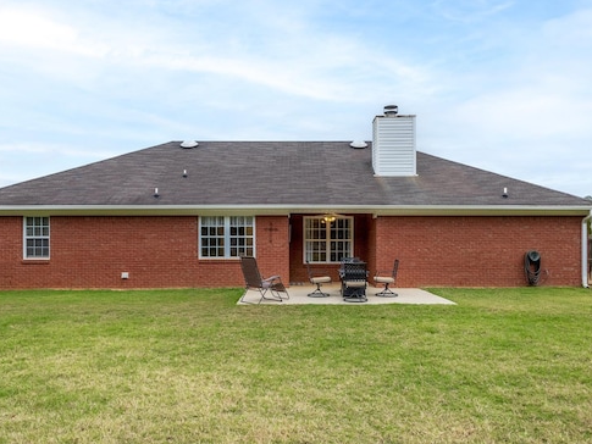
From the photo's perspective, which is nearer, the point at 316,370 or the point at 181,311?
the point at 316,370

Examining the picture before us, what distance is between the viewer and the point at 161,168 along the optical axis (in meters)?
15.5

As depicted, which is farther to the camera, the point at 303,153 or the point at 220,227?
the point at 303,153

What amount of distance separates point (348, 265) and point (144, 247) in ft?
20.6

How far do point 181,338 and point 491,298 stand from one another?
7894 mm

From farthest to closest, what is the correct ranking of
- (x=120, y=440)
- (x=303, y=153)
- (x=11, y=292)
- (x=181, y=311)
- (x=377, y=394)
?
(x=303, y=153), (x=11, y=292), (x=181, y=311), (x=377, y=394), (x=120, y=440)

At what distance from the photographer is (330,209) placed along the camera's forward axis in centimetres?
1344

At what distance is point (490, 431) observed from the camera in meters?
3.78

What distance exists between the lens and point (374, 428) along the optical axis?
3.79m

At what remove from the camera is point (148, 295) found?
11.7 metres

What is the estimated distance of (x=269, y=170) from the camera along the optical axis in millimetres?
15718

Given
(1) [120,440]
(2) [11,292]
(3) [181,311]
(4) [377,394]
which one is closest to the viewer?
(1) [120,440]

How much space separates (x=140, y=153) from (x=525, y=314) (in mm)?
13266

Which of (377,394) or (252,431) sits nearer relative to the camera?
(252,431)

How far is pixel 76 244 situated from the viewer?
13.3 m

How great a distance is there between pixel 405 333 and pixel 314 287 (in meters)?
6.76

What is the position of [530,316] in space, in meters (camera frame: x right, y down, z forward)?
(4.29, 1.73, 8.82)

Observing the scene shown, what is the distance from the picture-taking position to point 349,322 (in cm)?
810

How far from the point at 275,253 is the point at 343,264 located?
3178 millimetres

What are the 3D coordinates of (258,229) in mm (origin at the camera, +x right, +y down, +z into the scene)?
(-1134, 233, 13741)

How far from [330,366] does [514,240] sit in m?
10.6

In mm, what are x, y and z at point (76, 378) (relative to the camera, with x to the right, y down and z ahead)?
(-2371, 1693, 4878)

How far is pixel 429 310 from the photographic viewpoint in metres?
9.38
